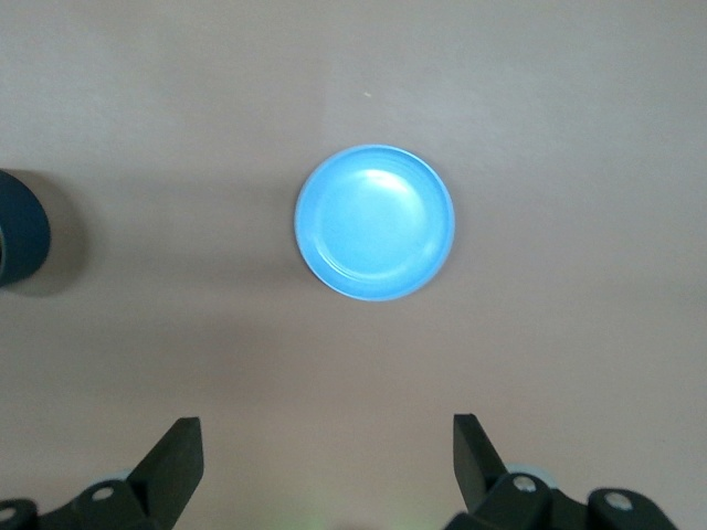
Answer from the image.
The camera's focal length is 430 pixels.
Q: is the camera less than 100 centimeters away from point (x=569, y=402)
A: Yes.
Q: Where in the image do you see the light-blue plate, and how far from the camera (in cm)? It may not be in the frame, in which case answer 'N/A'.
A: (x=375, y=221), 54.7 centimeters
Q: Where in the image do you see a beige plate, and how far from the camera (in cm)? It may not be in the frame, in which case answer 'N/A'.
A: N/A
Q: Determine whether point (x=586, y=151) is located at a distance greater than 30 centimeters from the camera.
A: Yes.
